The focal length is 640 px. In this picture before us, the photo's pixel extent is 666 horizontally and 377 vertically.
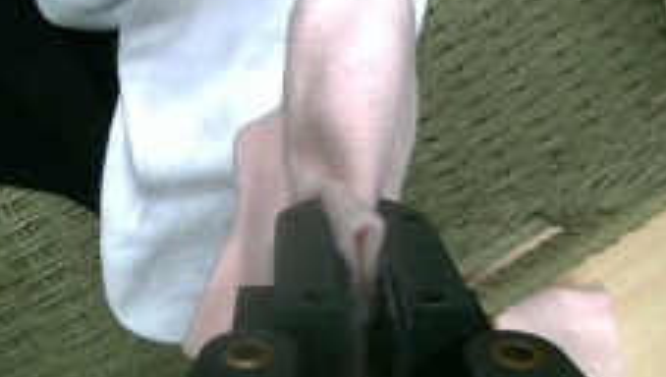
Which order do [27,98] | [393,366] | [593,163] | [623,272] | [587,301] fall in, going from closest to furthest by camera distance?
[393,366] < [27,98] < [593,163] < [587,301] < [623,272]

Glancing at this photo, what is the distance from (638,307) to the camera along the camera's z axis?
13.02 inches

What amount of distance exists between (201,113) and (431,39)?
124mm

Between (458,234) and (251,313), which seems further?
(458,234)

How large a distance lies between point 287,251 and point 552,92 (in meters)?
0.256

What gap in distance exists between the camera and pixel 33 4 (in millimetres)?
238

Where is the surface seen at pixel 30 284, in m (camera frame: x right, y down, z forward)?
(-0.123, 0.039, 0.250)

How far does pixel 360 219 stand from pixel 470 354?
0.033 metres

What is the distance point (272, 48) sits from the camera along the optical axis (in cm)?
24.1

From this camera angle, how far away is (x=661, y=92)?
1.087 ft

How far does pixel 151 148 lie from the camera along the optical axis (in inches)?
8.57

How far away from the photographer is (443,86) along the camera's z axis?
11.84 inches

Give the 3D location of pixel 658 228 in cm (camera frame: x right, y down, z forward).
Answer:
(16.4, 2.1, 33.5)

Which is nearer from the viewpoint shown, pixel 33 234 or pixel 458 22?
pixel 33 234

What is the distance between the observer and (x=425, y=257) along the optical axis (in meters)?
0.092

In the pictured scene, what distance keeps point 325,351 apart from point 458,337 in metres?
0.017

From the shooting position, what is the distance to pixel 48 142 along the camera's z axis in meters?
0.235

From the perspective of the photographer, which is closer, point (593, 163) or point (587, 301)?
point (593, 163)

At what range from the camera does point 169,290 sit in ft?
0.793

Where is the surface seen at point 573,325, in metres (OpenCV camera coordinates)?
(0.109, 0.063, 0.299)

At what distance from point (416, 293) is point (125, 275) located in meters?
0.169

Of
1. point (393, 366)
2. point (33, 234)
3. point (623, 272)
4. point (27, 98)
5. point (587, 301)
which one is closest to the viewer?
point (393, 366)

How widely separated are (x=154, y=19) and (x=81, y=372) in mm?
145
